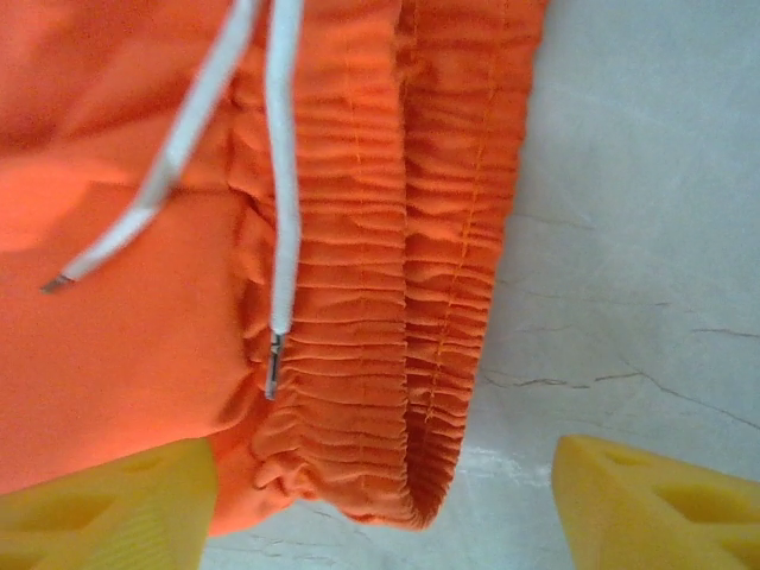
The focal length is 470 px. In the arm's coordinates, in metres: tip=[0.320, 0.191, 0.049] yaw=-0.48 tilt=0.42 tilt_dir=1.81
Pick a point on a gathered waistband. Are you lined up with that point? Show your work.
Gathered waistband: at (392, 298)
Spot straight below the gripper: (394, 440)
Error right in the picture ≈ -0.001 m
Error up in the picture ≈ 0.031 m
Picture right, in the arm's axes = (cos(yaw), sin(yaw)) = (cos(-0.48), sin(-0.48)) = (0.887, -0.462)
Picture up, in the arm's axes = (-sin(yaw), cos(yaw)) = (0.462, 0.887)
Move = error right × picture right + error up × picture up = -0.001 × (0.887, -0.462) + 0.031 × (0.462, 0.887) = (0.013, 0.028) m
Target = tip + move = (0.320, 0.191) + (0.013, 0.028) = (0.333, 0.219) m
Length of the move = √(0.013² + 0.028²) = 0.031 m
Lined up (within 0.02 m)? 0.031 ≥ 0.02, so no
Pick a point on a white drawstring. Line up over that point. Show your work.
White drawstring: at (280, 178)
Spot straight below the gripper: (394, 440)
Error right in the picture ≈ -0.023 m
Error up in the picture ≈ 0.057 m
Picture right, in the arm's axes = (cos(yaw), sin(yaw)) = (cos(-0.48), sin(-0.48)) = (0.887, -0.462)
Picture up, in the arm's axes = (-sin(yaw), cos(yaw)) = (0.462, 0.887)
Move = error right × picture right + error up × picture up = -0.023 × (0.887, -0.462) + 0.057 × (0.462, 0.887) = (0.006, 0.061) m
Target = tip + move = (0.320, 0.191) + (0.006, 0.061) = (0.326, 0.252) m
Length of the move = √(0.006² + 0.061²) = 0.061 m
Lined up to begin with (within 0.02 m)? 0.061 ≥ 0.02, so no
